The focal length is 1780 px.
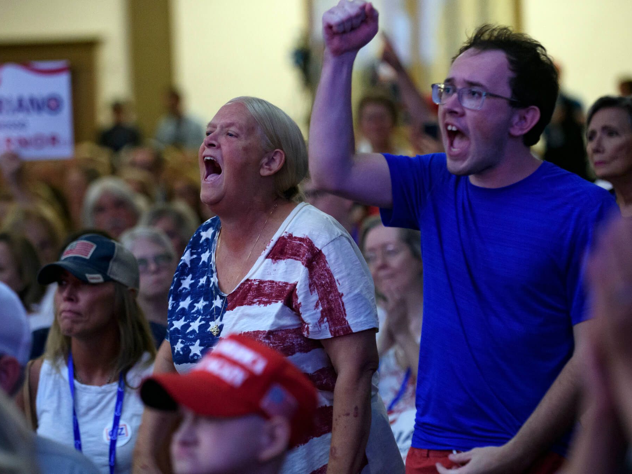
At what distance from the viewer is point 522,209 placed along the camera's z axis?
4.25 metres

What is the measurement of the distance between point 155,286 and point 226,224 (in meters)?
3.14

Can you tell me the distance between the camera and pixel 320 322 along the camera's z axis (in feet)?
15.2

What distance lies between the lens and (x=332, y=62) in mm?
4516

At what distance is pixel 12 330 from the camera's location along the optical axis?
464cm

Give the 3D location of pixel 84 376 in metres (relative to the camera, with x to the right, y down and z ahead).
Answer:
(-0.80, 0.48, 6.14)

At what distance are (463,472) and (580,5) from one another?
1988 centimetres

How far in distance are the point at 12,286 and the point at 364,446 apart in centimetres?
436

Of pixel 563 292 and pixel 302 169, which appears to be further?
pixel 302 169

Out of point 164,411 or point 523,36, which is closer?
point 164,411

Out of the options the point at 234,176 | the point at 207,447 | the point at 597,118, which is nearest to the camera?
the point at 207,447

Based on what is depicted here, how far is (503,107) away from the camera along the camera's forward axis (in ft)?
14.4

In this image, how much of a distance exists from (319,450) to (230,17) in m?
22.1

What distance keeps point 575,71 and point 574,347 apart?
19.8 meters

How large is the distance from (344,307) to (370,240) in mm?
2995

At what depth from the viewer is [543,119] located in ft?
15.0

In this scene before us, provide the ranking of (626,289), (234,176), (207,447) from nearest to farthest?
(626,289) < (207,447) < (234,176)

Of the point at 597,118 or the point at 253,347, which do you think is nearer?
the point at 253,347

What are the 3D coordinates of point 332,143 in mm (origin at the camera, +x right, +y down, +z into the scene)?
(41, -235, 4477)

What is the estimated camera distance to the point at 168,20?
2658cm

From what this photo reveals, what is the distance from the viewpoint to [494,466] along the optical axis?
159 inches

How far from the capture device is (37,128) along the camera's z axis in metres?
14.1

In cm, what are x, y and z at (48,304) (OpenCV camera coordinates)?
(-127, 32, 843)
